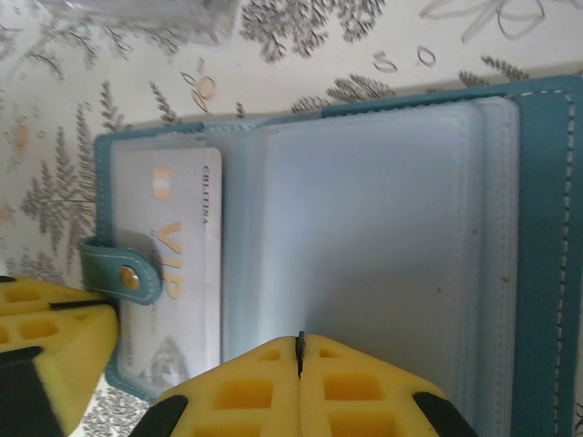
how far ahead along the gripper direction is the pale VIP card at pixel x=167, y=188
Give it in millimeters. about 44 millimeters
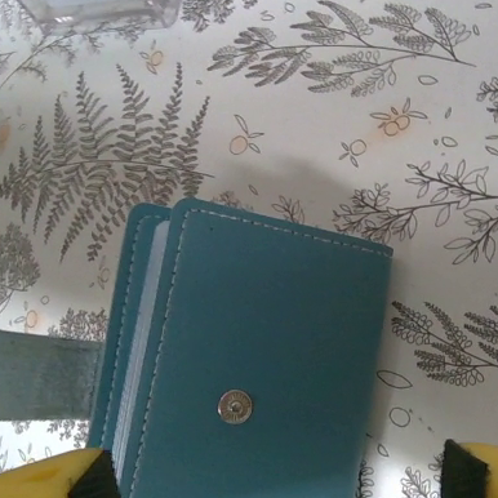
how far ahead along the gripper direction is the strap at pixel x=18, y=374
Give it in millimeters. about 25 millimeters
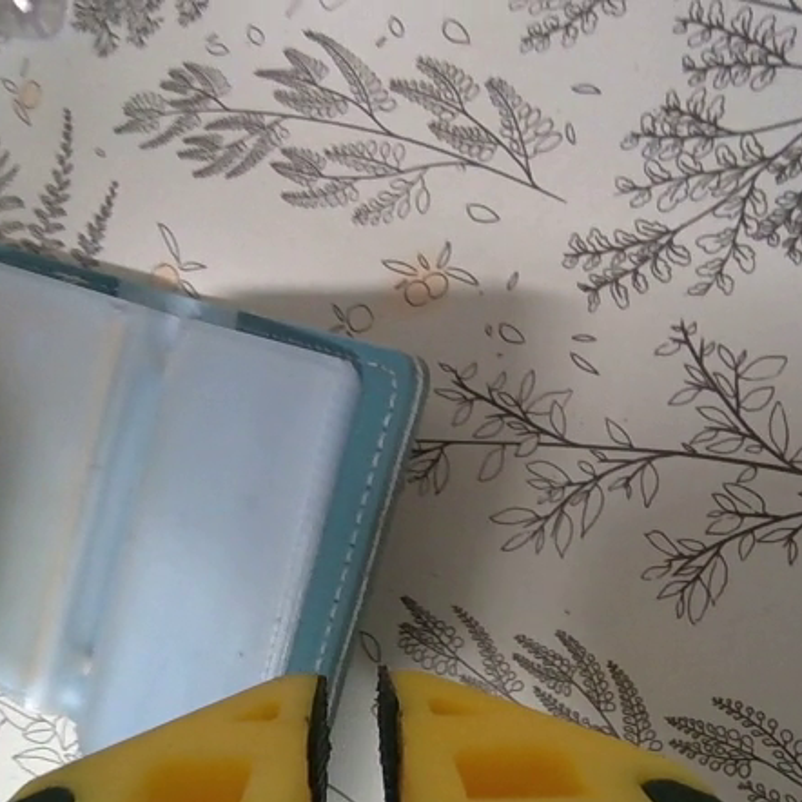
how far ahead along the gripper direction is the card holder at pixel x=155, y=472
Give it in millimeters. about 58 millimeters
